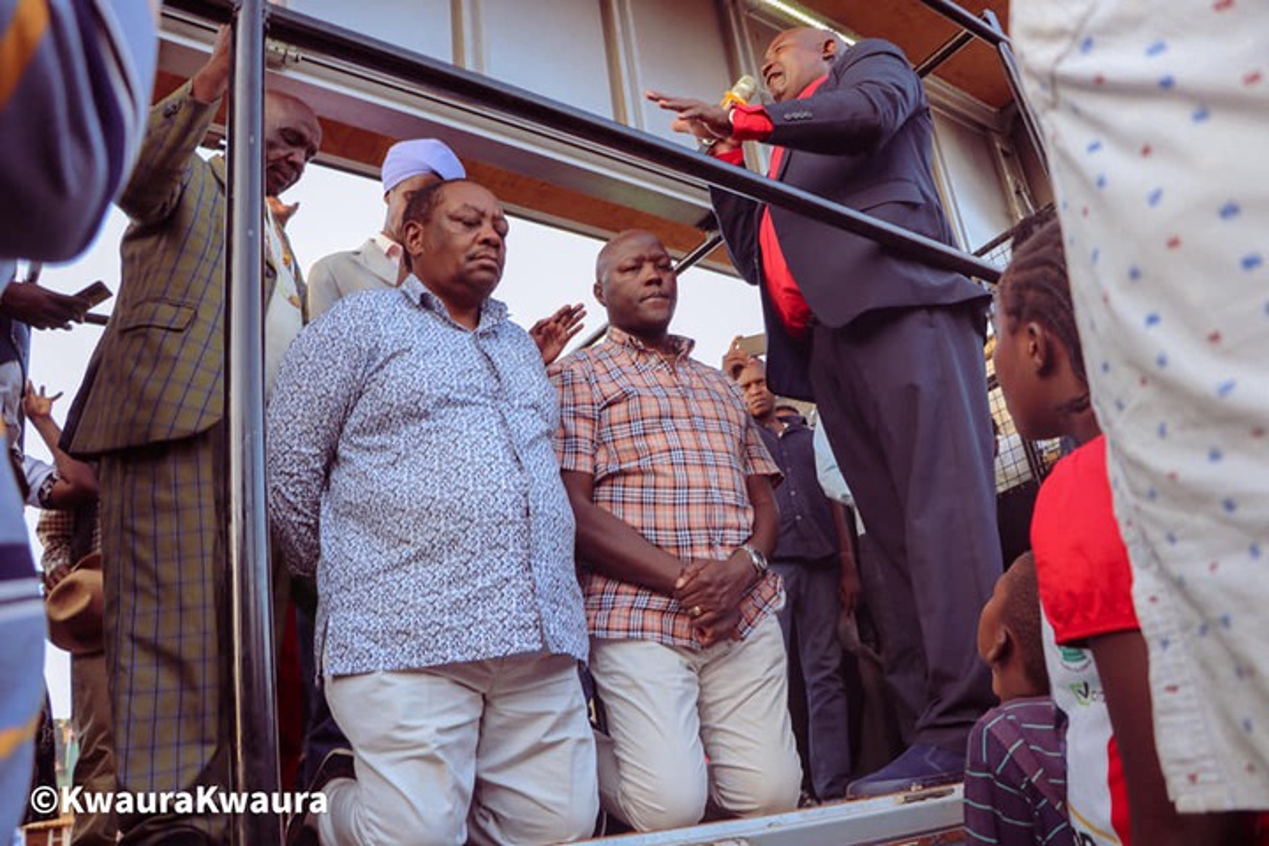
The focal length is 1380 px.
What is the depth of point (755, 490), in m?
3.315
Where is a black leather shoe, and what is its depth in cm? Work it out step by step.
Location: (912, 772)
Endpoints: (846, 790), (963, 758)
Apparent size = √((963 − 846)² + (790 − 758)²) = 121 px
True size ≈ 23.0 cm
Depth = focal length × true size / apparent size = 1380 × 23.0 / 121 = 262.3 cm
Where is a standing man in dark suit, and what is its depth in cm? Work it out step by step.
Location: (876, 346)
Endpoints: (797, 29), (961, 769)
Apparent size = √((961 − 797)² + (769 − 29)²) = 758 px
True size ≈ 163.1 cm
Depth = focal length × true size / apparent size = 1380 × 163.1 / 758 = 296.9 cm
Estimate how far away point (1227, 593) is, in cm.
139.6
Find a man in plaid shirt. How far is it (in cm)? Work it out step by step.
Location: (672, 559)
Endpoints: (630, 231), (704, 813)
Apparent size = √((704 − 630)² + (813 − 231)²) = 587 px
True size ≈ 129.5 cm
Depth = focal length × true size / apparent size = 1380 × 129.5 / 587 = 304.4 cm
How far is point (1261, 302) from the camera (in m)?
1.386
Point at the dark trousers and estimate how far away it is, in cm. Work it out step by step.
Location: (920, 487)
Endpoints: (889, 311), (963, 751)
Apparent size = √((963 − 889)² + (751 − 311)²) = 446 px
True size ≈ 93.2 cm
Depth = focal length × true size / apparent size = 1380 × 93.2 / 446 = 288.4 cm
